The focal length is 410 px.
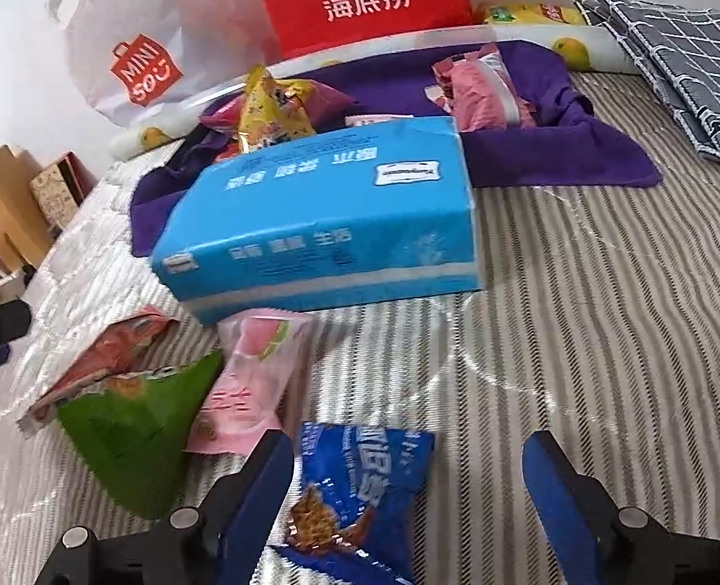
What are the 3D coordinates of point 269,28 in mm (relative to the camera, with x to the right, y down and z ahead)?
(-133, -362, 461)

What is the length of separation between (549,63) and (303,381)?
0.34m

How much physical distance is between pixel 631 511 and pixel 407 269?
13.4 cm

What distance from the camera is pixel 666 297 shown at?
0.517 feet

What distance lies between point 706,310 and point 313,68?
406mm

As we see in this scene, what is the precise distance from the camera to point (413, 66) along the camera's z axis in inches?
14.22

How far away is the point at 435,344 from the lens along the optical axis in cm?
17.6

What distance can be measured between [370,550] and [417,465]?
0.04m

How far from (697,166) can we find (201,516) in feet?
1.13

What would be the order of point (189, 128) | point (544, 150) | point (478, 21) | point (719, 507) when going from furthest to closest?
point (189, 128)
point (478, 21)
point (544, 150)
point (719, 507)

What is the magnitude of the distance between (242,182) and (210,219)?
2.5 cm

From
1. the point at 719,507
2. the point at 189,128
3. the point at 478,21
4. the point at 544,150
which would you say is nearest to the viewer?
the point at 719,507

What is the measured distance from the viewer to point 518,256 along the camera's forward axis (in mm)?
198

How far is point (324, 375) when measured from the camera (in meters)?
0.18

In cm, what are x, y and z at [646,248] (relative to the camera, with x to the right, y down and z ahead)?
(15.2, -2.8, 17.9)

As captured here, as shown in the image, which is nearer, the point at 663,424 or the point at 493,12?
the point at 663,424

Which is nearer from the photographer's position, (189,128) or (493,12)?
(493,12)

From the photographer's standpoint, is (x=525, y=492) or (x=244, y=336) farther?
(x=244, y=336)

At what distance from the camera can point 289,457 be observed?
0.11 m

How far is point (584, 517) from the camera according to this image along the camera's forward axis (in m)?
0.06

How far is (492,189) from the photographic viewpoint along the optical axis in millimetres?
238

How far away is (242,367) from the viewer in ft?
0.53

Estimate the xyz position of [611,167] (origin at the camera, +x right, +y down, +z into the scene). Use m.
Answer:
(0.154, -0.083, 0.211)
